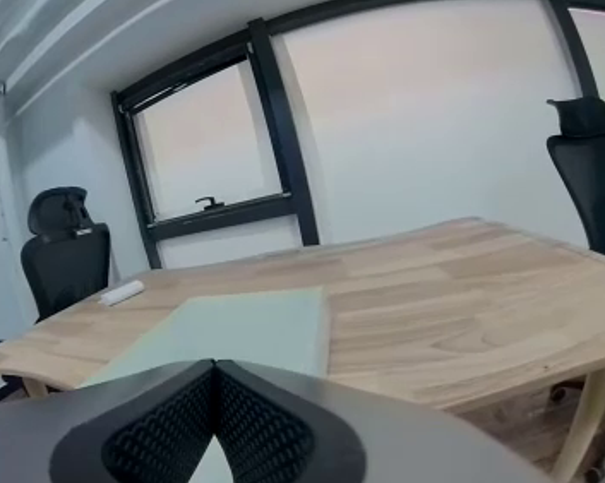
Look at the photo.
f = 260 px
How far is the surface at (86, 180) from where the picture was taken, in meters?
0.96 meters.

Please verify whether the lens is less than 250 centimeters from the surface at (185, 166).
Yes.

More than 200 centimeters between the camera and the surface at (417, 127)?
No.

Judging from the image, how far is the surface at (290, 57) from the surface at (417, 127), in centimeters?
65 centimeters.

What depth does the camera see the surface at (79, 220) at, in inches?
29 inches.

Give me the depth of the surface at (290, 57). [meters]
1.07 meters.

